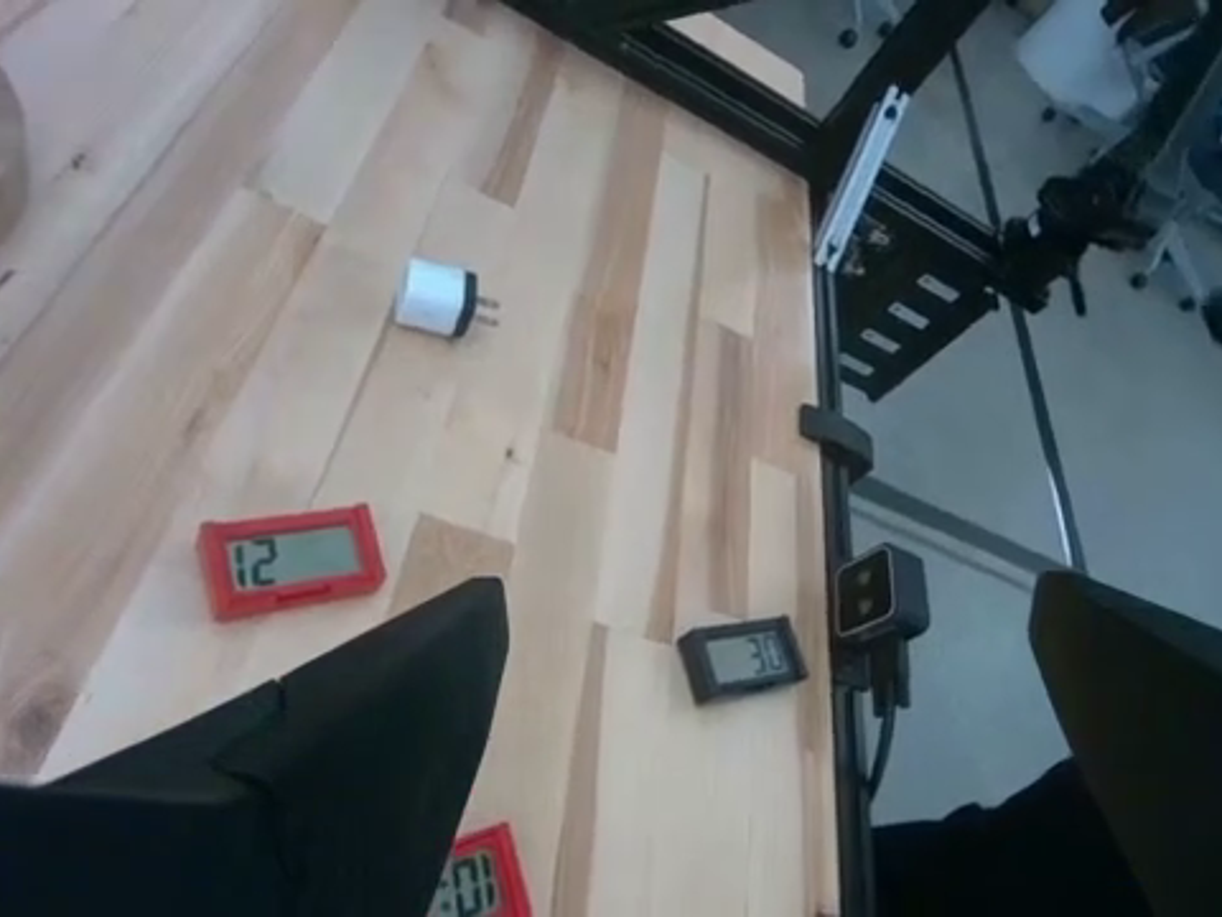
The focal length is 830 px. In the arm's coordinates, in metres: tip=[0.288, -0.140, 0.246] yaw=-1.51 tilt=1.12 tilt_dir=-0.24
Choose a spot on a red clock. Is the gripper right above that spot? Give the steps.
Red clock: at (301, 559)
Going straight down, the gripper lands: below the image
Error right in the image ≈ -0.055 m
Error up in the image ≈ 0.125 m
Image right, in the arm's axes = (cos(yaw), sin(yaw)) = (cos(-1.51), sin(-1.51)) = (0.061, -0.998)
Image up, in the arm's axes = (-sin(yaw), cos(yaw)) = (0.998, 0.061)
Move = error right · image right + error up · image up = -0.055 · (0.061, -0.998) + 0.125 · (0.998, 0.061) = (0.121, 0.063) m
Target = tip + move = (0.288, -0.140) + (0.121, 0.063) = (0.409, -0.077) m
Distance to move = √(0.121² + 0.063²) = 0.136 m
Lined up (within 0.02 m)? 0.136 ≥ 0.02, so no
